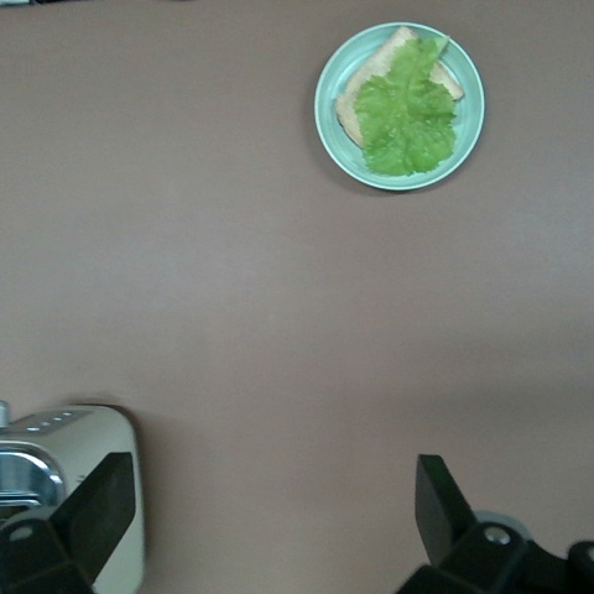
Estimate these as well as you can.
Straight-line distance, gripper fingertips to the toaster at pixel column 29, row 472? Round it. Answer in a sentence.
Answer:
The distance from the fingertips to the toaster at pixel column 29, row 472 is 37 cm.
